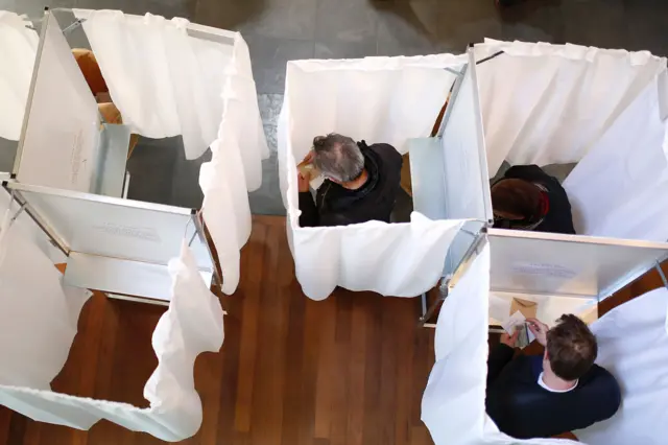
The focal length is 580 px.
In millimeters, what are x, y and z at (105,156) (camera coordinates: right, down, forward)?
(-934, -271, 2355)

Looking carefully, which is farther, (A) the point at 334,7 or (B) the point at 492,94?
(A) the point at 334,7

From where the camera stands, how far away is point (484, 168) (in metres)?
1.76

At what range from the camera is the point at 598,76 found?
6.75 ft

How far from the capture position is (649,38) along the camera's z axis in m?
3.08

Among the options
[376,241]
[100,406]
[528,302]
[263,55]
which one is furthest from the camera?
[263,55]

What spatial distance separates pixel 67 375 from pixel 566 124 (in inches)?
89.1

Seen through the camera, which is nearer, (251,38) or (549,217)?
(549,217)

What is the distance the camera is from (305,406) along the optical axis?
236cm

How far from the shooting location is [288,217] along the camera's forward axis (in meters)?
1.92

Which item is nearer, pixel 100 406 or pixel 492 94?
pixel 100 406

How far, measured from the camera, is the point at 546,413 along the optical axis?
1762 mm

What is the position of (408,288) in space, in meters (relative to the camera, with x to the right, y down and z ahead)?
(0.28, 0.25, 2.19)

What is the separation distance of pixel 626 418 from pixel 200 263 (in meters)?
1.52

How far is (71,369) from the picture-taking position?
7.79 ft

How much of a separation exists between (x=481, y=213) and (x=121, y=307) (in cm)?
158

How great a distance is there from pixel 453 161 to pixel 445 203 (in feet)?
0.60

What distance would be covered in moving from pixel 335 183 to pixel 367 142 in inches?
16.0

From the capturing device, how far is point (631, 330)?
184 cm

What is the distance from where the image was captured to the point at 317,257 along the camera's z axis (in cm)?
188

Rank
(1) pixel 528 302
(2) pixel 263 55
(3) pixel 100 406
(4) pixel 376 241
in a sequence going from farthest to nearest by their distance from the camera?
(2) pixel 263 55 → (1) pixel 528 302 → (4) pixel 376 241 → (3) pixel 100 406

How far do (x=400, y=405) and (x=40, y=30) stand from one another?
1.93 meters

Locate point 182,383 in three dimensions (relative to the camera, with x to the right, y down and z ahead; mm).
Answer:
(-459, 487, 1738)
